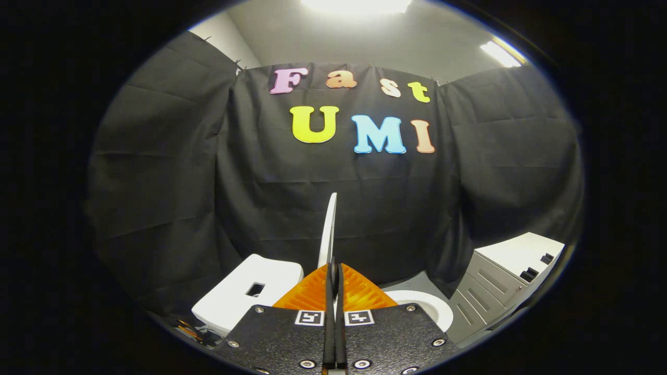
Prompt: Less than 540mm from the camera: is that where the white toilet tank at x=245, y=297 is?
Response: yes

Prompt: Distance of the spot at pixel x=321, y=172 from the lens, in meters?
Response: Close to 1.024m.

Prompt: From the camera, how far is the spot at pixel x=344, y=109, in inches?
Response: Roughly 41.4in.

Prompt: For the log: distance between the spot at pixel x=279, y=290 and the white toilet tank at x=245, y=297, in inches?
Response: ~3.4in

